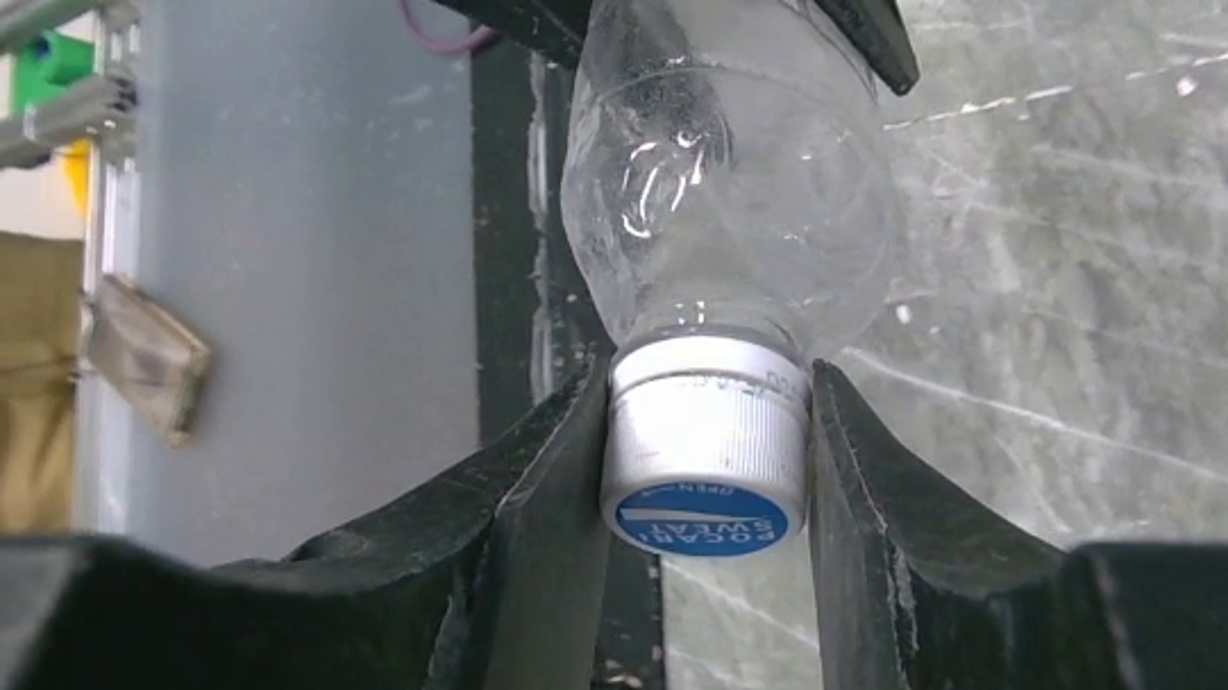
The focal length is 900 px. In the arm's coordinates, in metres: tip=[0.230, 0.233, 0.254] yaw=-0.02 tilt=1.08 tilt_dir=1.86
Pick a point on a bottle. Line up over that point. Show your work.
Bottle: at (729, 200)
Spot straight below the gripper: (1027, 388)
Gap right in the image ≈ 0.007 m (measured in the arm's xy plane; from this camera angle, the point appears left of the landing spot)
Gap up in the image ≈ 0.029 m
Image right, in the arm's axes = (cos(yaw), sin(yaw)) = (cos(-0.02), sin(-0.02)) = (1.000, -0.020)
Image up, in the arm's axes = (-sin(yaw), cos(yaw)) = (0.020, 1.000)
Move = gap right × image right + gap up × image up = 0.007 × (1.000, -0.020) + 0.029 × (0.020, 1.000) = (0.008, 0.029) m
Goal = tip + move = (0.230, 0.233) + (0.008, 0.029) = (0.238, 0.262) m
Distance to move = √(0.008² + 0.029²) = 0.030 m
Already lined up (within 0.02 m)? 0.030 ≥ 0.02, so no
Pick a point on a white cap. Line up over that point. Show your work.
White cap: at (709, 407)
Spot straight below the gripper: (1027, 388)
Gap right in the image ≈ 0.013 m (measured in the arm's xy plane; from this camera angle, the point appears left of the landing spot)
Gap up in the image ≈ -0.003 m
Image right, in the arm's axes = (cos(yaw), sin(yaw)) = (cos(-0.02), sin(-0.02)) = (1.000, -0.020)
Image up, in the arm's axes = (-sin(yaw), cos(yaw)) = (0.020, 1.000)
Move = gap right × image right + gap up × image up = 0.013 × (1.000, -0.020) + (-0.003) × (0.020, 1.000) = (0.013, -0.003) m
Goal = tip + move = (0.230, 0.233) + (0.013, -0.003) = (0.243, 0.230) m
Distance to move = √(0.013² + (-0.003)²) = 0.013 m
Already lined up (within 0.02 m)? 0.013 < 0.02, so yes
